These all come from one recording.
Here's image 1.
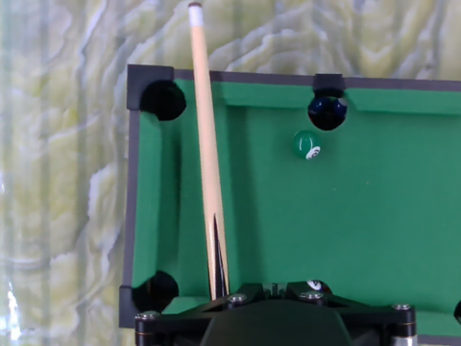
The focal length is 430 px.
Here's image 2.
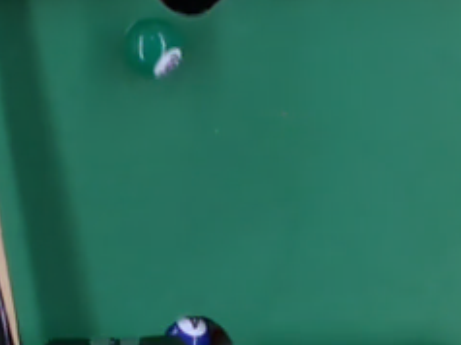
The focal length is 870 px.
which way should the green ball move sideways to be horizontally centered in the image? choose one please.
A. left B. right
B
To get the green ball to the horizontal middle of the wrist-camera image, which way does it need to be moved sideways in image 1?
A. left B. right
A
